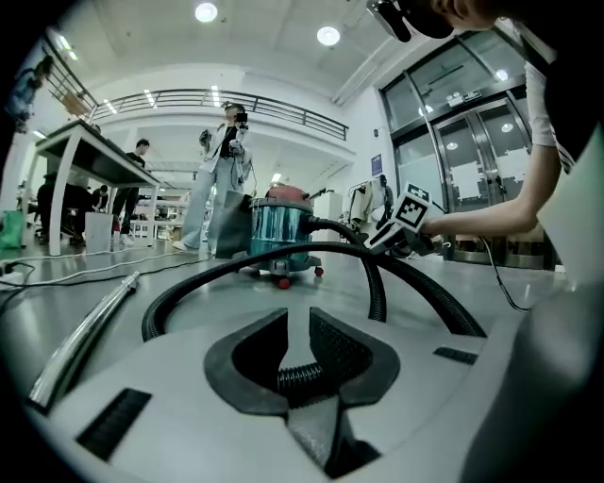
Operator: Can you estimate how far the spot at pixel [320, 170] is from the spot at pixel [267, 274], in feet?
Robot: 13.8
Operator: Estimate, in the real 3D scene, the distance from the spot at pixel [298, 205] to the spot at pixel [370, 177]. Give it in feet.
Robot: 10.0
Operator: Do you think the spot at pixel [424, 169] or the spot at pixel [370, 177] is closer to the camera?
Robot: spot at pixel [424, 169]
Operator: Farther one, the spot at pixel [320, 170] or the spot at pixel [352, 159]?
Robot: spot at pixel [320, 170]
